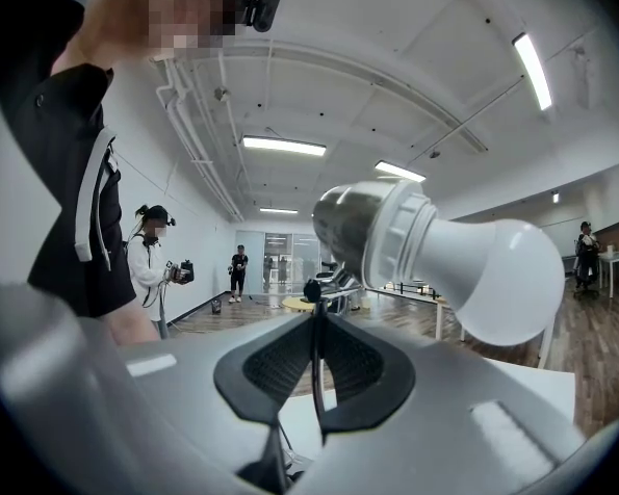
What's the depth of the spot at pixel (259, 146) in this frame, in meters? ~1.965 m
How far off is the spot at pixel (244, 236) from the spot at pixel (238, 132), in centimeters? ~394.7 cm
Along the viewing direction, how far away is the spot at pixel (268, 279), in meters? ~5.910 m
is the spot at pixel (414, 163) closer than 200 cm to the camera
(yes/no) No
